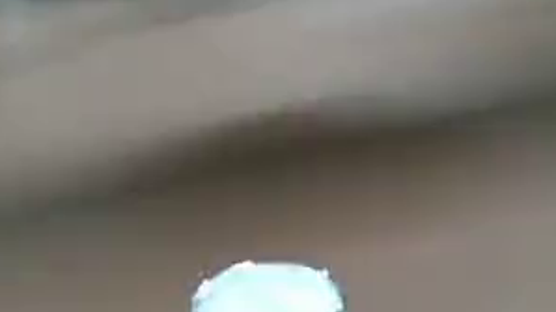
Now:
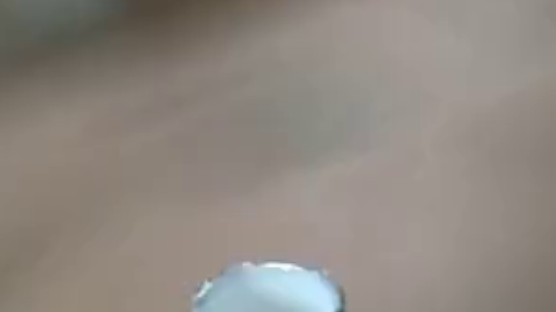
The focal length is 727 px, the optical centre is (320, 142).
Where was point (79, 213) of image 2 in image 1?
[32, 60]
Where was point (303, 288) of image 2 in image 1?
moved
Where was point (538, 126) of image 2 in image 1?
[425, 13]
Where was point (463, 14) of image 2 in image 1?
out of view
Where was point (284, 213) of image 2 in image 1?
[196, 55]
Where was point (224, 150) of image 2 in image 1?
[166, 30]
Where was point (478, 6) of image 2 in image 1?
out of view
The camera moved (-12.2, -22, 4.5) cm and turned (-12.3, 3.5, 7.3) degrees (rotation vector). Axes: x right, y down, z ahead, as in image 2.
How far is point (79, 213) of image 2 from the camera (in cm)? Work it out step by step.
Match in image 1: (32, 60)
Lens distortion: small
Corrected for the turn = (32, 60) rotated by (12.3, -3.5, -7.3) degrees = (-54, -65)
Shift in y = -65 - 213 = -278 px
Pixels from centre = -65 - 142 = -207 px
Depth = (focal length * move down - pixels from centre * move ahead) / shift = (727 * (-22) - (-207) * 4.5) / (-278) = (-15994 - (-931.5)) / (-278) = -15062.5 / (-278) = 54.2 cm
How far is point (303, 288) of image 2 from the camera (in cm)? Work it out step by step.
Match in image 1: it moved, so can't triangulate
Estimated depth ≈ 12.8 cm
